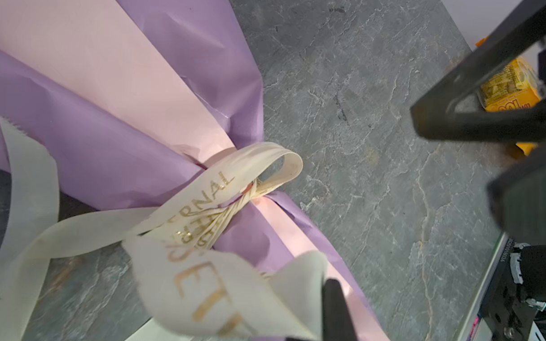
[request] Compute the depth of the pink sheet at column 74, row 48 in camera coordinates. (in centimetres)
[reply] around 17.2 centimetres
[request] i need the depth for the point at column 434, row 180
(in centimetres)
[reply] around 35.8 centimetres
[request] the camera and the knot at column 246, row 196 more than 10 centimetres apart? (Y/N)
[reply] Y
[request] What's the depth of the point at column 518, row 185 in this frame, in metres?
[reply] around 0.061 metres
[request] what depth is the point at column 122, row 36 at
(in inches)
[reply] around 6.9 inches
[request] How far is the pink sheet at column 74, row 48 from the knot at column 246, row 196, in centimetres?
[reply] around 12.3 centimetres
